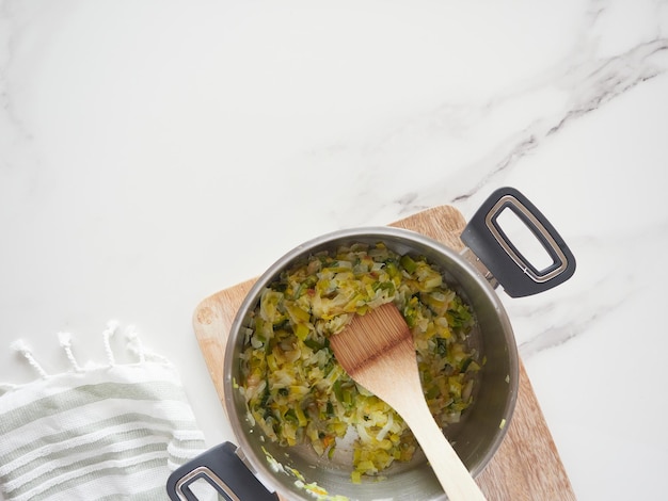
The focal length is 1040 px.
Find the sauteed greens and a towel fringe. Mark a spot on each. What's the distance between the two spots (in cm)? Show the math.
Sauteed greens: at (314, 371), depth ≈ 83.5 cm
Towel fringe: at (106, 340), depth ≈ 88.9 cm
Difference in the image plane ≈ 17.9 cm
Depth difference = 88.9 - 83.5 = 5.4 cm
Total distance = √(difference in the image plane² + depth difference²) = √(17.9² + 5.4²) = 18.7 cm
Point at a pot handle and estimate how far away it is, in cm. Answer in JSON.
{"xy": [508, 252], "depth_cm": 79.4}
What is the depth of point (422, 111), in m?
0.914
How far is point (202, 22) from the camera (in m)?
0.913
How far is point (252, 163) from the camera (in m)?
0.905
